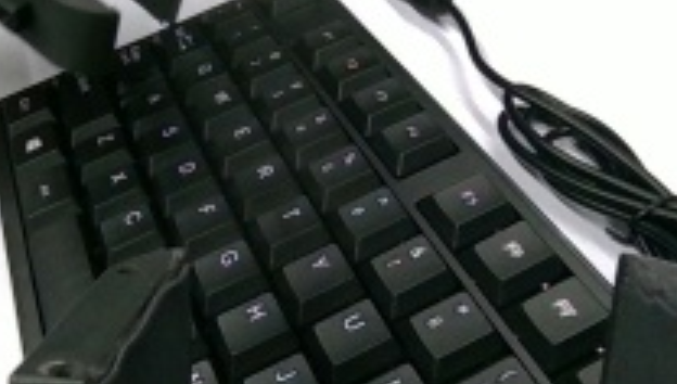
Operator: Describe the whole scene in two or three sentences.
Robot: A black computer keyboard with pale lettering lies at an angle on a white surface, filling most of the view. A bundled dark cable sits to the right of it. Dark gripper parts show at the lower left and lower right edges.
Operator: Looking at this photo, what's the depth of the spot at x=411, y=14 (centimeters)? Digits only.
Robot: 27.0
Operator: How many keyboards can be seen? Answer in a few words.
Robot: One keyboard
Operator: Can you see whether the spot at x=476, y=27 or the keys at x=421, y=343 is farther from the camera?
Robot: spot at x=476, y=27
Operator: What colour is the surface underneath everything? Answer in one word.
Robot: White
Operator: Is the spot at x=597, y=105 set back farther from the camera than the spot at x=92, y=50?
Robot: yes
Operator: What depth does the camera see the spot at x=170, y=60 at (centimeters)? Digits only.
Robot: 24.1
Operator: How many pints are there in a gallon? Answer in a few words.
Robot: Eight pints
